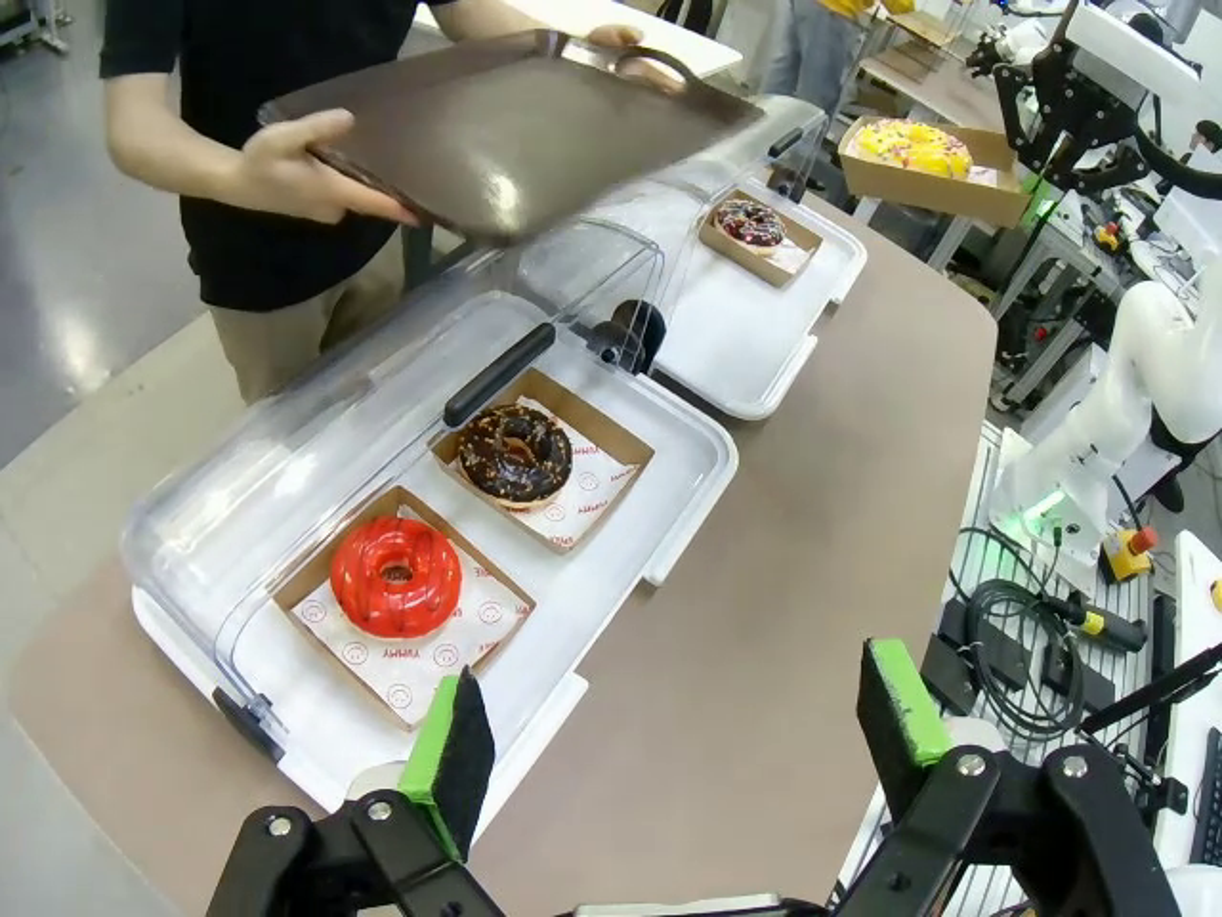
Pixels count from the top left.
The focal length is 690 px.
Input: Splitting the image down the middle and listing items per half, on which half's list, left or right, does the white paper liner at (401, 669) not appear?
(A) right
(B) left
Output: A
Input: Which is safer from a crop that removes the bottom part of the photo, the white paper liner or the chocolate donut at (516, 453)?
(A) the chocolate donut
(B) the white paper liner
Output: A
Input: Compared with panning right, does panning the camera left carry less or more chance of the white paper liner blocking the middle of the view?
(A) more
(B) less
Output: A
